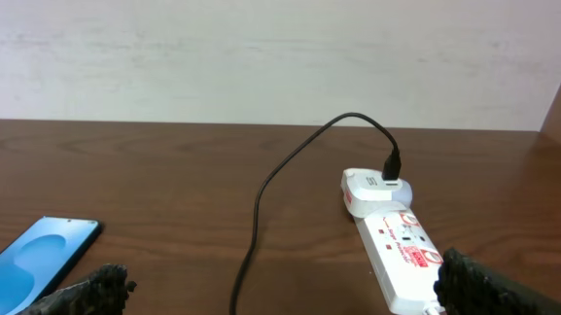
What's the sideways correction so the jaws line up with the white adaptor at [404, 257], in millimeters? right: 125 millimeters
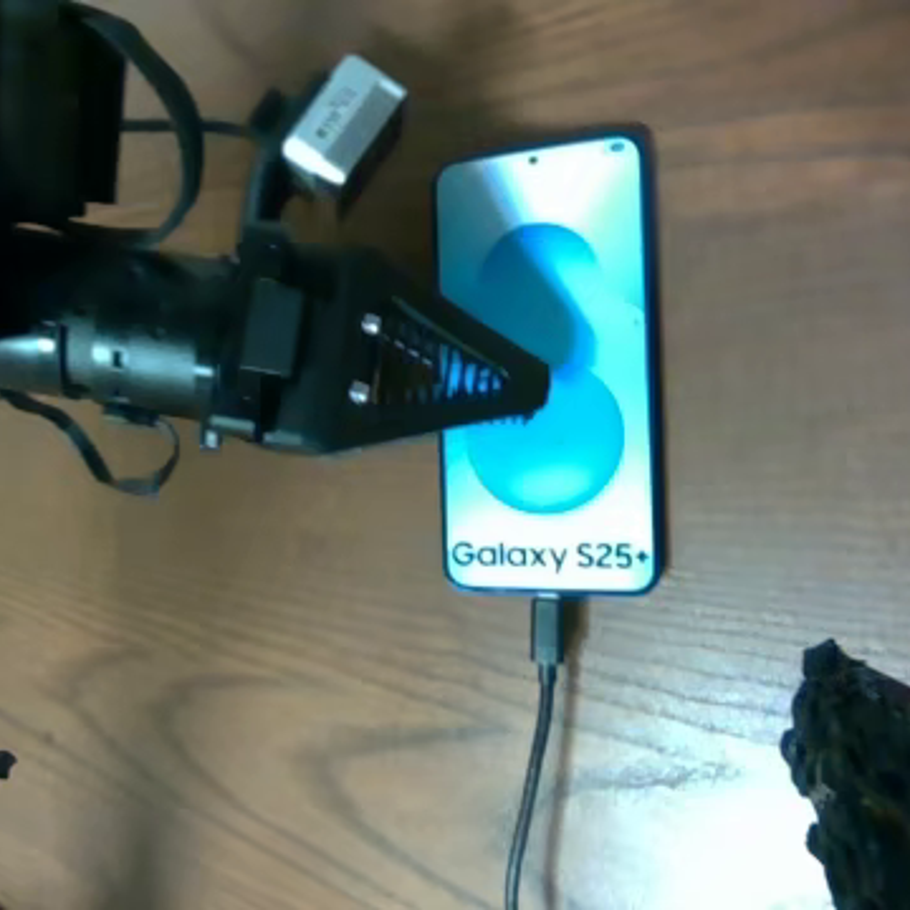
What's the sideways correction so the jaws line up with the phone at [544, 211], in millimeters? right: 68 millimeters
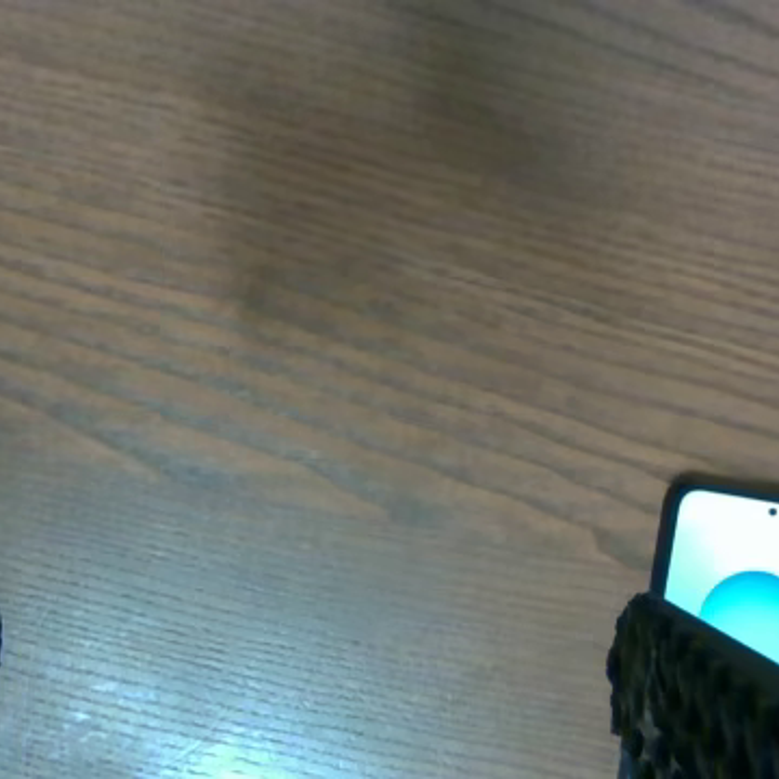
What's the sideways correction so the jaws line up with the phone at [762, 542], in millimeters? right: 174 millimeters
